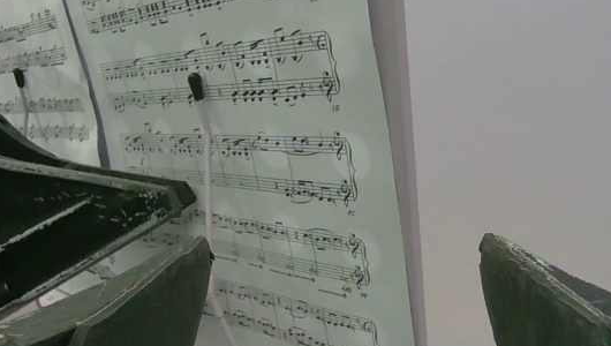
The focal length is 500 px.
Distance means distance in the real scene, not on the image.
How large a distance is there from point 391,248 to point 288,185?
5.5cm

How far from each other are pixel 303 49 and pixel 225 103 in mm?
58

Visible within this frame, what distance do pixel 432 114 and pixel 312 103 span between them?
520 millimetres

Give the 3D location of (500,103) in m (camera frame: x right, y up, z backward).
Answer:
(0.252, 0.090, -0.628)

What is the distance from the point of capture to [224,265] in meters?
0.272

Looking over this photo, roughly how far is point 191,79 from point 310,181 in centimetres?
8.0

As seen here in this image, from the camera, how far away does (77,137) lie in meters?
0.346

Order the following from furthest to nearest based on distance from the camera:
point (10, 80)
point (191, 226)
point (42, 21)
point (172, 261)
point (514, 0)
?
point (514, 0)
point (10, 80)
point (42, 21)
point (191, 226)
point (172, 261)

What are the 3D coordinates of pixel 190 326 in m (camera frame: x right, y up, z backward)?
(-0.030, -0.040, -0.132)

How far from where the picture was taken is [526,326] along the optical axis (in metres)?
0.106

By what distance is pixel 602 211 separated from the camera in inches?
24.22

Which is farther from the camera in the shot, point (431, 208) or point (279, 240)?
point (431, 208)

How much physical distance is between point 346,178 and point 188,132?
0.099m

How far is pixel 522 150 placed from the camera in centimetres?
63.7

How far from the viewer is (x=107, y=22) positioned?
0.282m

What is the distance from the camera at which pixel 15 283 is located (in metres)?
0.209

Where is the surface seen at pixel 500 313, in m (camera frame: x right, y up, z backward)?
(0.050, -0.036, -0.123)

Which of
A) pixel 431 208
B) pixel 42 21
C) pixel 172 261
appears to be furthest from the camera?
pixel 431 208

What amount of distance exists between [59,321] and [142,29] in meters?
0.205

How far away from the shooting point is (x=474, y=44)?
0.617m

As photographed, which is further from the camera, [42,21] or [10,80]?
[10,80]

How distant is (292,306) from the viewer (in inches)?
9.70

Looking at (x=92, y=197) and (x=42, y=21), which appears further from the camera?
(x=42, y=21)
